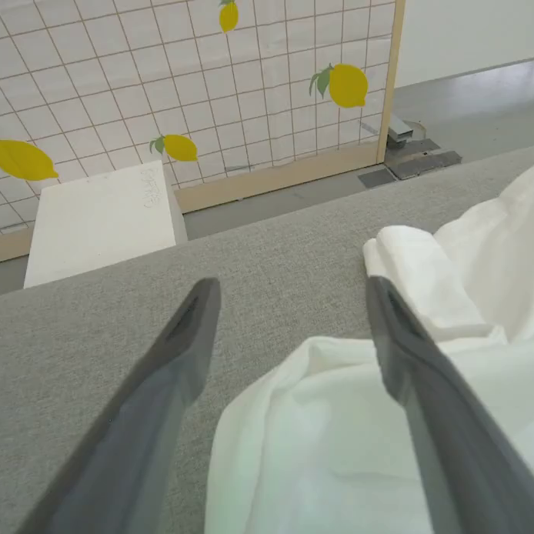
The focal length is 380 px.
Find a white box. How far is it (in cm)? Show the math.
Pixel: (102, 219)
Edge pixels: (31, 240), (174, 197)
Size in the image = sqrt((174 - 31)^2 + (240 - 197)^2) = 149 px
Actual size: about 23.7 cm
Distance from the camera = focal length * actual size / size in the image = 380 * 23.7 / 149 = 60.4 cm
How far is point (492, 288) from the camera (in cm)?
18.1
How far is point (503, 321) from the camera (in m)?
0.168
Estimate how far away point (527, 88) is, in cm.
107.8
